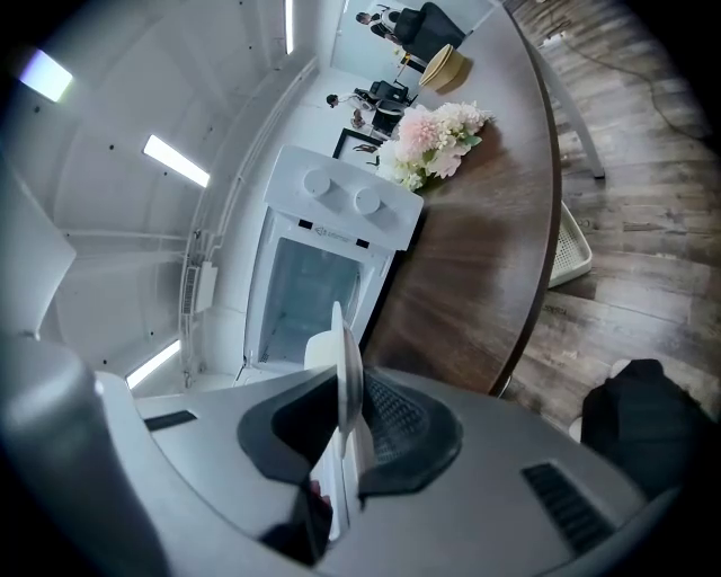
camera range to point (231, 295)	3.12m.
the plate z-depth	0.09m.
